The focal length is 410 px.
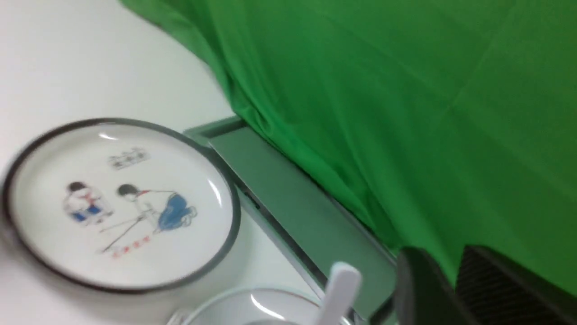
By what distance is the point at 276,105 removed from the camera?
19.86 inches

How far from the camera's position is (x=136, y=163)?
1.276 ft

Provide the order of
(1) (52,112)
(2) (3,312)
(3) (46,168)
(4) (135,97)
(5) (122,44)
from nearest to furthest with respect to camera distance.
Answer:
(2) (3,312) → (3) (46,168) → (1) (52,112) → (4) (135,97) → (5) (122,44)

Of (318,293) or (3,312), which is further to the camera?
(318,293)

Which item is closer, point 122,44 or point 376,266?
point 376,266

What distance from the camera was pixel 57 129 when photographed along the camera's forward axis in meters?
0.358

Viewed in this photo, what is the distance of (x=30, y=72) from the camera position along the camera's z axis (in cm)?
42.2

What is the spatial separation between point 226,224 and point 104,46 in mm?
287

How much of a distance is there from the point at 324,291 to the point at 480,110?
0.710 feet

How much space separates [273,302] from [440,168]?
20.5 cm

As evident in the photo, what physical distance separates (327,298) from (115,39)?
43.7 cm

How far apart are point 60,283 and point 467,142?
0.356 meters

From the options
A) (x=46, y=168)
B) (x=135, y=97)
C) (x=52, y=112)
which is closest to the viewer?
(x=46, y=168)

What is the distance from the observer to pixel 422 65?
380 millimetres

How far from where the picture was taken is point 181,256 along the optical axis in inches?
13.52

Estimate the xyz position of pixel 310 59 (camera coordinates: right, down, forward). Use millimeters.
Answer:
(15, -123, 456)

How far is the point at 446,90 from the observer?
0.374 m

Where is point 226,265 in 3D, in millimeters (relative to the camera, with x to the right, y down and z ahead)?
(-62, 85, 364)

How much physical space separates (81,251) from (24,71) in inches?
8.78

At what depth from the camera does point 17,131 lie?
0.370 m

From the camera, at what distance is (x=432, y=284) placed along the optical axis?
9.2 centimetres

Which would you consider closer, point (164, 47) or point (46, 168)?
point (46, 168)

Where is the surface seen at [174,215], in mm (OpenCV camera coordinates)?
(-110, 41, 369)
